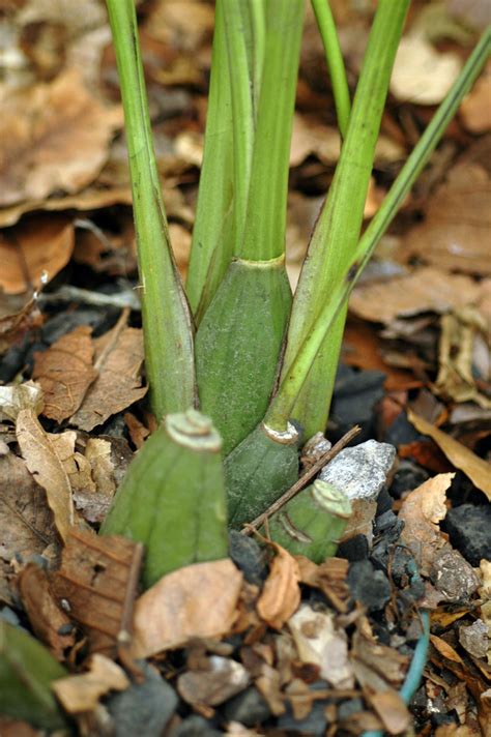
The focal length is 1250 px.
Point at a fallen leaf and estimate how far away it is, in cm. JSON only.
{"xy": [413, 295], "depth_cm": 52.7}
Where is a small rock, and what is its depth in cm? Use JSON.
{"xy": [360, 480], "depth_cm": 36.4}
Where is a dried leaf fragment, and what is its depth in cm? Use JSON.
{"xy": [46, 469], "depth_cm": 35.8}
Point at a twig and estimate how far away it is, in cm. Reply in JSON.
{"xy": [302, 480], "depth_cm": 36.1}
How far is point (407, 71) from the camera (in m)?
0.611
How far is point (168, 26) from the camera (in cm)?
64.8
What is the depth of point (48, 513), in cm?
35.6
